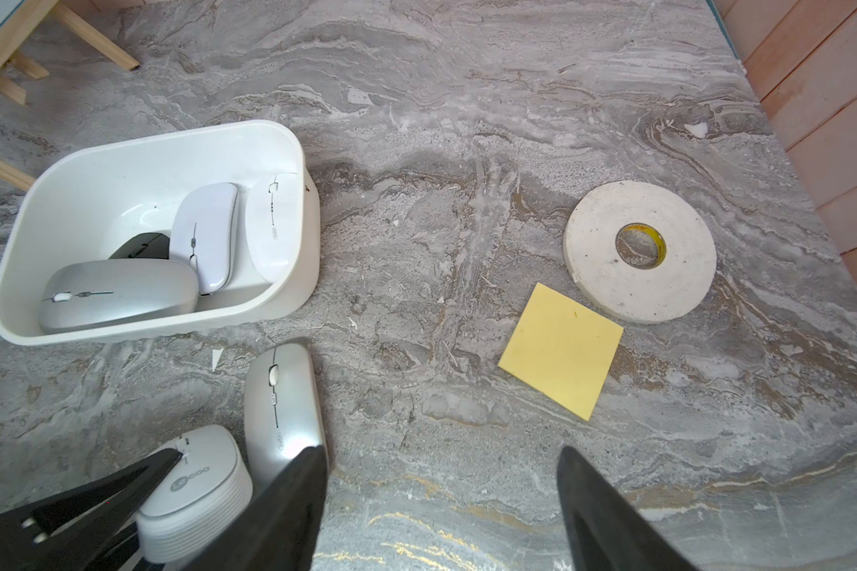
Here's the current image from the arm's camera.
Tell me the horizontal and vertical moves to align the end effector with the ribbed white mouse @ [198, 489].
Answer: Left: 149mm, down: 106mm.
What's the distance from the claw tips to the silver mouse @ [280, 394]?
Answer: ~200mm.
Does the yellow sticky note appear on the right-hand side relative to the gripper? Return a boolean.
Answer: True
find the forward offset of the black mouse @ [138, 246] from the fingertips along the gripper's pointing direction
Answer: ~218mm.
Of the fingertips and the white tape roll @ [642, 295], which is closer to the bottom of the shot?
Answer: The fingertips.
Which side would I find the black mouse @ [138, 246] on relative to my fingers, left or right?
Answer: Left.
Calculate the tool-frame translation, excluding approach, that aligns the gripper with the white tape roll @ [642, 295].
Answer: Right: 165mm, down: 42mm.
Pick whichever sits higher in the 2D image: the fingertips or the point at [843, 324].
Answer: The point at [843, 324].
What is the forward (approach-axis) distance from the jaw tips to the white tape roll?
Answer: ~173mm.
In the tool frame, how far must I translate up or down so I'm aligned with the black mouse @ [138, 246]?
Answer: Down: 21mm.
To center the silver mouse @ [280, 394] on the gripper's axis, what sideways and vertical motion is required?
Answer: Left: 126mm, down: 97mm.
